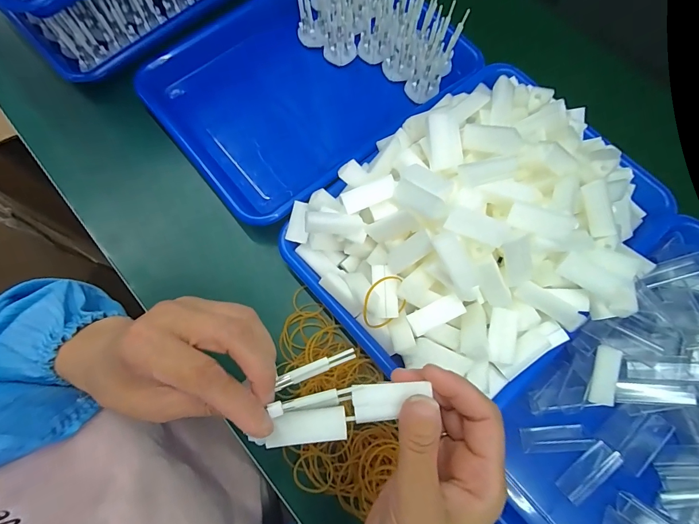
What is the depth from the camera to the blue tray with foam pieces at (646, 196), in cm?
31.3
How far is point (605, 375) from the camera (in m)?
0.287
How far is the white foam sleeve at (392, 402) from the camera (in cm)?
20.3
